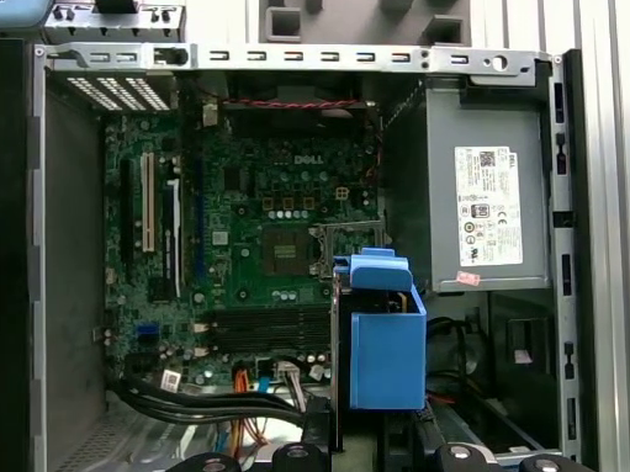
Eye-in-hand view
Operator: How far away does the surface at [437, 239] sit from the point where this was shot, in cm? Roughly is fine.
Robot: roughly 31 cm
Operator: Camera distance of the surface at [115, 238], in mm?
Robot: roughly 436 mm
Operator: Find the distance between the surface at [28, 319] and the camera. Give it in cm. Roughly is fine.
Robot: roughly 28 cm
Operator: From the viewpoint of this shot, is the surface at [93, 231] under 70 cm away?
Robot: yes
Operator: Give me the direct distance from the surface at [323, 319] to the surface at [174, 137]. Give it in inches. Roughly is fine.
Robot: roughly 8 in
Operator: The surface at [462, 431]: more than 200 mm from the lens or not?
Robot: yes
